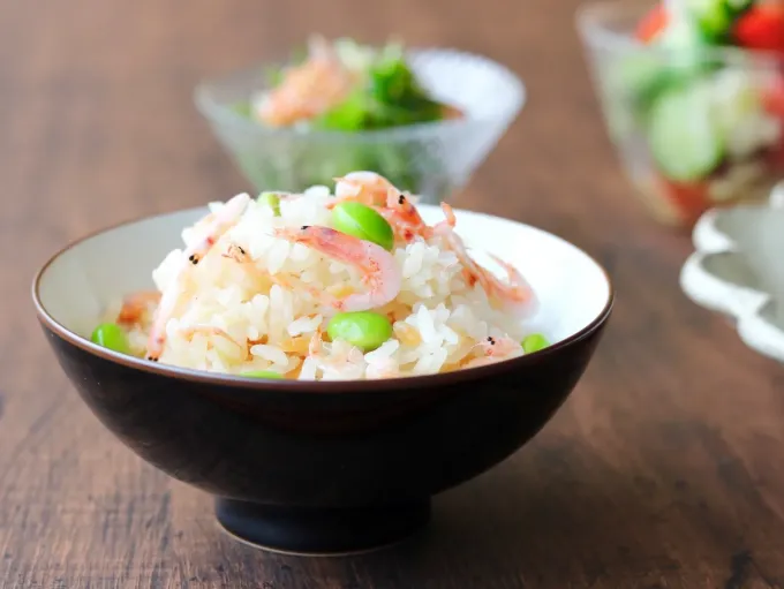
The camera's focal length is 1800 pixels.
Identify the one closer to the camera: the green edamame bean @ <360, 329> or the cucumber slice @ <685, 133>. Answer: green edamame bean
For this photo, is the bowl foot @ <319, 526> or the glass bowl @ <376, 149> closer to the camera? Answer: bowl foot
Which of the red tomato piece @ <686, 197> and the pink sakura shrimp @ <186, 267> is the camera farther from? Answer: red tomato piece
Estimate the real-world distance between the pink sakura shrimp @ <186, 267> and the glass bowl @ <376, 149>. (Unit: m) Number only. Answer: 0.180
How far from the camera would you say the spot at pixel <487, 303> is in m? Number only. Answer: 0.394
